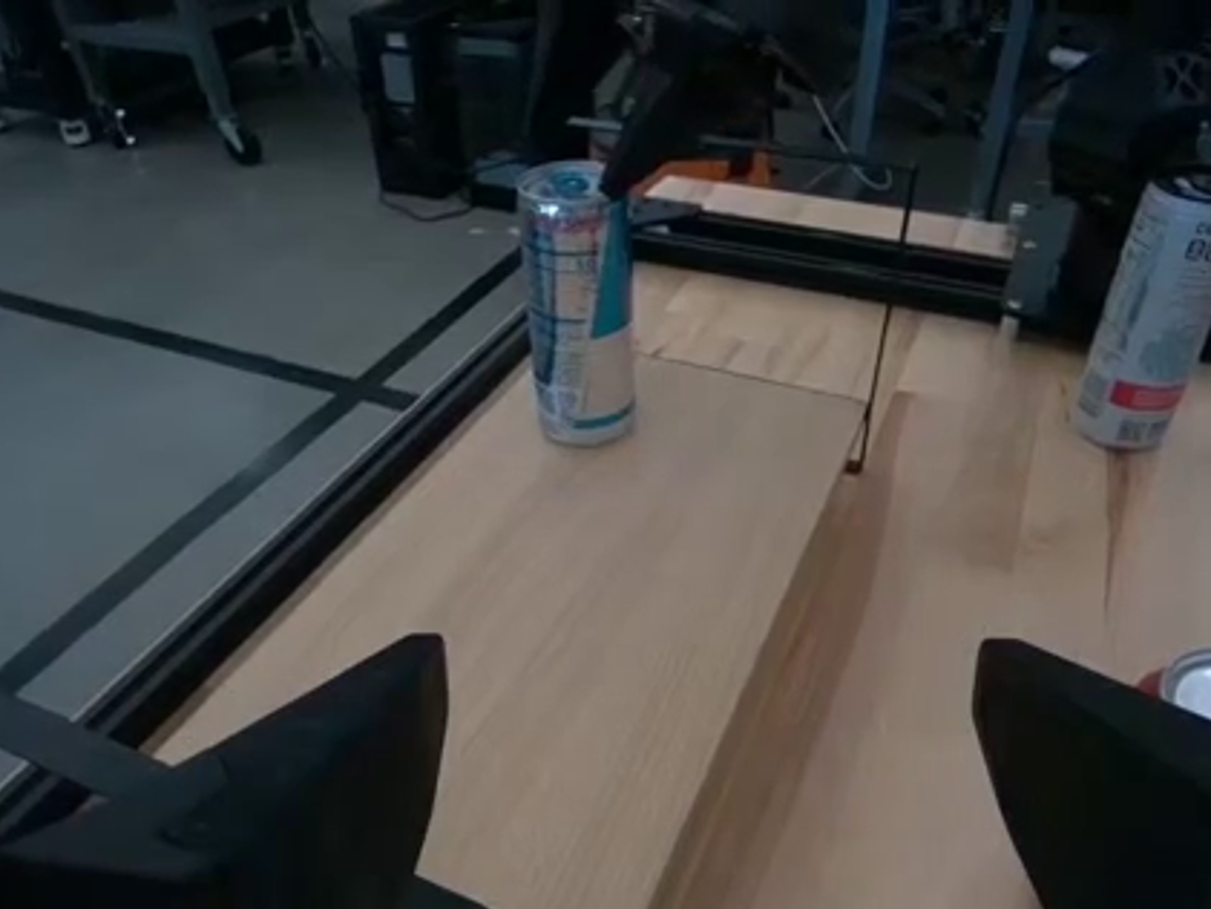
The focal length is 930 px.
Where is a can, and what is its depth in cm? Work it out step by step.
Position in the image: (1198, 214)
Edge pixels: (1111, 286), (1210, 324)
Size in pixels = √((1210 − 1111)² + (324 − 286)²) = 106 px
Actual size ≈ 5.6 cm
Depth = focal length × actual size ÷ size in pixels = 930 × 5.6 ÷ 106 = 49.1 cm
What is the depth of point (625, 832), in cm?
32.7
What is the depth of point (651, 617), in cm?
40.5
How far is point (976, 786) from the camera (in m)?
0.39
